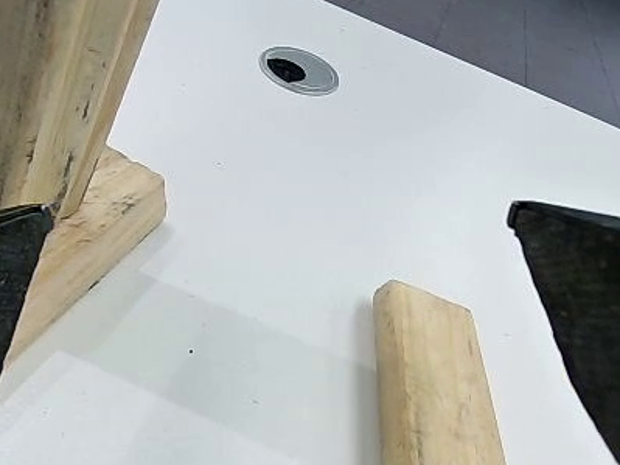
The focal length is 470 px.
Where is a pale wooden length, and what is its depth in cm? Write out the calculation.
Location: (443, 409)
Edge pixels: (377, 410), (491, 403)
Size in the image = √((491 − 377)² + (410 − 403)²) = 114 px
True size ≈ 3.8 cm
Distance = focal length × true size / size in the image = 470 × 3.8 / 114 = 15.7 cm
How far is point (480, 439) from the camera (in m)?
0.15
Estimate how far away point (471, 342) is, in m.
0.18
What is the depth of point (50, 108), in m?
0.11
